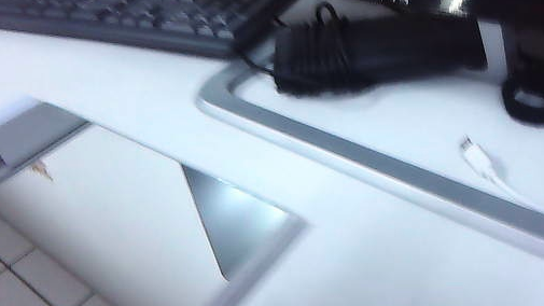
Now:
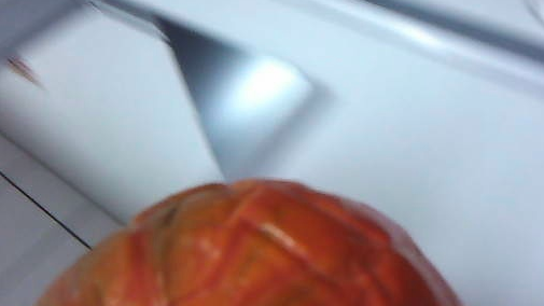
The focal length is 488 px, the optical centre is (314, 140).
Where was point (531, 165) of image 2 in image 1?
[460, 286]
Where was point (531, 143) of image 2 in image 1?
[461, 268]
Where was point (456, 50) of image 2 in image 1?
[408, 190]
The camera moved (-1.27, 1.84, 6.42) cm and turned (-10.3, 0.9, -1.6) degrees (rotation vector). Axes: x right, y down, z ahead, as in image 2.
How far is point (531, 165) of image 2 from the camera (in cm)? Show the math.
In image 1: (460, 286)
Lens distortion: small
Corrected for the turn = (460, 286) rotated by (10.3, -0.9, 1.6) degrees = (444, 198)
Parallax in x = 444 − 531 = -87 px
Pixels from centre = 444 − 314 = 130 px
Depth = (focal length × move right − pixels from centre × move ahead) / parallax = (488 × (-1.27) − 130 × 6.42) / (-87) = (-619.76 − 834.6) / (-87) = -1454.36 / (-87) = 16.7 cm
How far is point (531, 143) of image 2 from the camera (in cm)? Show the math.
In image 1: (461, 268)
Lens distortion: small
Corrected for the turn = (461, 268) rotated by (10.3, -0.9, 1.6) degrees = (446, 181)
Parallax in x = 446 − 531 = -85 px
Pixels from centre = 446 − 314 = 132 px
Depth = (focal length × move right − pixels from centre × move ahead) / parallax = (488 × (-1.27) − 132 × 6.42) / (-85) = (-619.76 − 847.44) / (-85) = -1467.2 / (-85) = 17.3 cm
